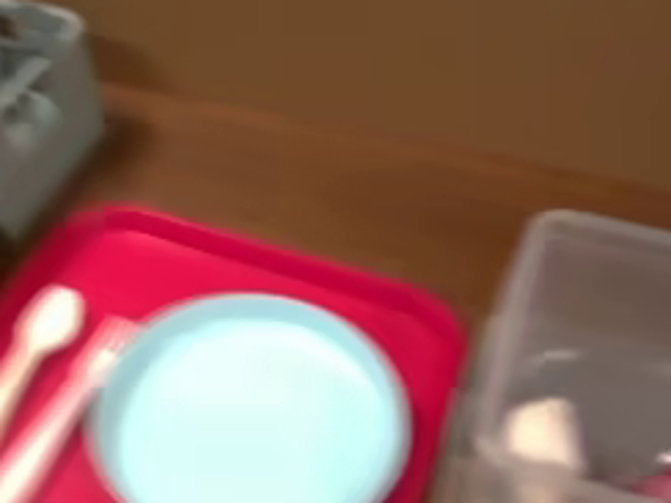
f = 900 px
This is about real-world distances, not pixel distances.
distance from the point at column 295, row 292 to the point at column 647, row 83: 287 mm.
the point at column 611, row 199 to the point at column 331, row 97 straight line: 229 mm.
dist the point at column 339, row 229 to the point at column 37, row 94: 247 mm.
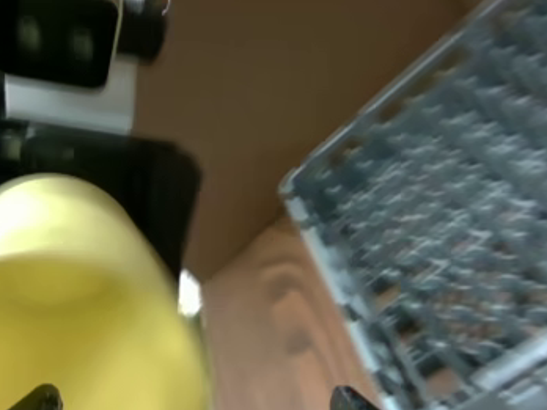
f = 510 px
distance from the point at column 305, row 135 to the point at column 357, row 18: 207 mm.
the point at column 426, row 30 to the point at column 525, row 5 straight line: 183 mm.
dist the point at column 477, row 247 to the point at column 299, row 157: 416 mm.
